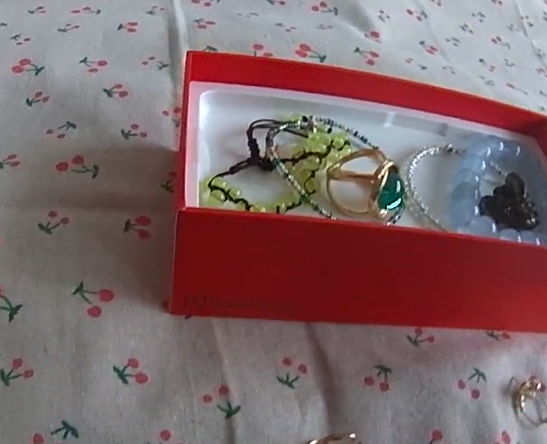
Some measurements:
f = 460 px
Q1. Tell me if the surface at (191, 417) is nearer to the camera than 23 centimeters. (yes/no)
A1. Yes

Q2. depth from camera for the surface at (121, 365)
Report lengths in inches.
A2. 7.0 inches

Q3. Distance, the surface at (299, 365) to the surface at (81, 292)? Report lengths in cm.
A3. 8.4 centimeters

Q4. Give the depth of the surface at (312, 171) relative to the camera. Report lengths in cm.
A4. 20.5 centimeters

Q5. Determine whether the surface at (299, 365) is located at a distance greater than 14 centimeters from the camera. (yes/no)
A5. Yes

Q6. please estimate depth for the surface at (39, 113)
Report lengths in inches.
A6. 9.9 inches

